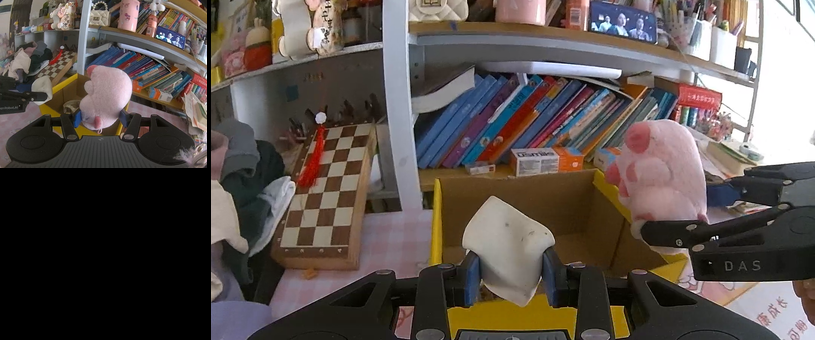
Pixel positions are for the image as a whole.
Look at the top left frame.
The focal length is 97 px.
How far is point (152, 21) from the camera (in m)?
0.312
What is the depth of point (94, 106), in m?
0.121
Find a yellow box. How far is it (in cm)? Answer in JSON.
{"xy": [62, 84], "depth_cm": 32.5}
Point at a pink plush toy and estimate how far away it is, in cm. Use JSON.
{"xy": [107, 97], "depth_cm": 12.0}
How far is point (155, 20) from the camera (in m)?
0.304
